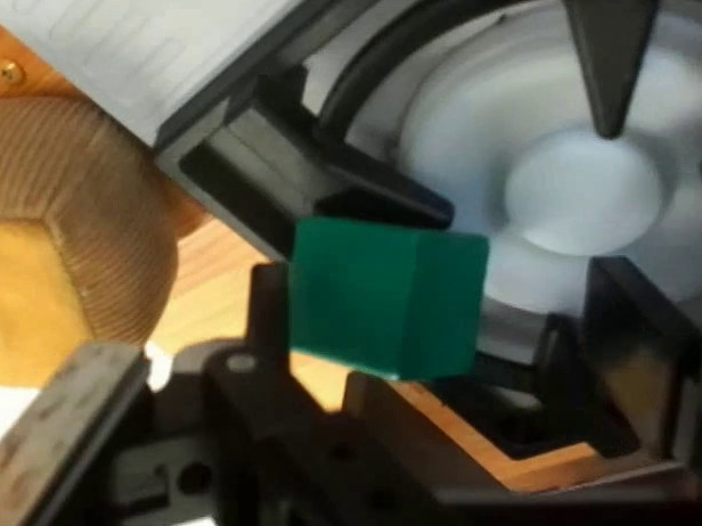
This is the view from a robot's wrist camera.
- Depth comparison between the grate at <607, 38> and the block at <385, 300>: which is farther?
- the block
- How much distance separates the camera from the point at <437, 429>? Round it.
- roughly 27 centimeters
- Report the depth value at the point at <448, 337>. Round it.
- roughly 17 centimeters
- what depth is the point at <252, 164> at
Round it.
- roughly 18 centimeters
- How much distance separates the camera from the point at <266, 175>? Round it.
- roughly 18 centimeters
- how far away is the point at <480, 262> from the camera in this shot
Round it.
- roughly 17 centimeters
